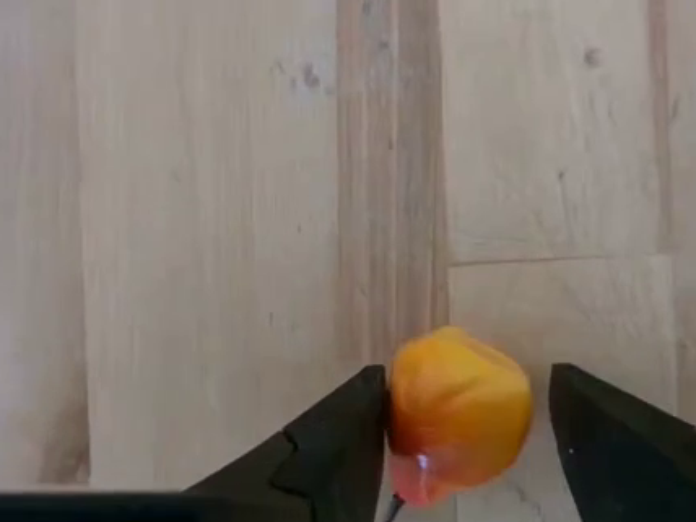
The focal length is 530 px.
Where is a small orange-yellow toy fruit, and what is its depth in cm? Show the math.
Pixel: (462, 397)
Edges: (460, 329), (460, 488)
Apparent span = 488 − 329 = 159 px
Actual span ≈ 3.0 cm
Depth = focal length × actual span / apparent span = 530 × 3.0 / 159 = 10.0 cm
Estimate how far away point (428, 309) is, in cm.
12.1
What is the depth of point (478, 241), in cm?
11.9
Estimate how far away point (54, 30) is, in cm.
14.0
